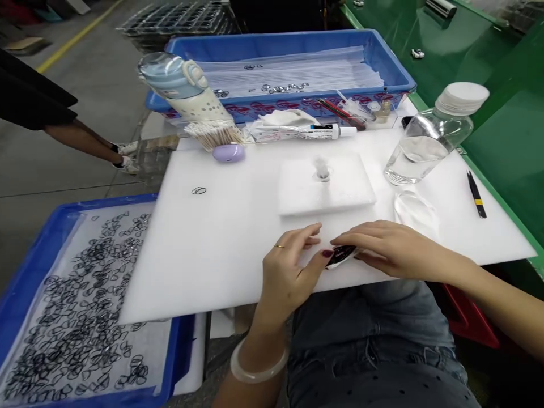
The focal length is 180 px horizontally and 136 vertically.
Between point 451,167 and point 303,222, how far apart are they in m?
0.312

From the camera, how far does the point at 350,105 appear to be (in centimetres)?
33.5

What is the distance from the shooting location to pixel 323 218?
0.279 metres

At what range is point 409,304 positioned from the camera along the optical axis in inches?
11.00

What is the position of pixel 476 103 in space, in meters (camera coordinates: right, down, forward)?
(0.184, -0.126, 0.117)

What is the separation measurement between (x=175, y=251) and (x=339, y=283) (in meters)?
0.252

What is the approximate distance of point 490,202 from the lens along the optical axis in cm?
20.5

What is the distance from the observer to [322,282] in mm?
239

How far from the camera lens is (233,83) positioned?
549 millimetres

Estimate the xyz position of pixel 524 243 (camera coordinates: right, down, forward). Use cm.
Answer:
(37.3, 8.2, 16.7)

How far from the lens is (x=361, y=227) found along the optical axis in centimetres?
20.3

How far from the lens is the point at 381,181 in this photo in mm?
283

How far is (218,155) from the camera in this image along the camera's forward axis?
0.394 m

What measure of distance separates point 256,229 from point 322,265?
0.146 meters

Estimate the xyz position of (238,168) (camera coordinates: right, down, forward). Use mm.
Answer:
(-58, -92, 388)

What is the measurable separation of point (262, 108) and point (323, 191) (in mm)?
302

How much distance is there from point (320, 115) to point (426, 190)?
330mm

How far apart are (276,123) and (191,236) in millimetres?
321
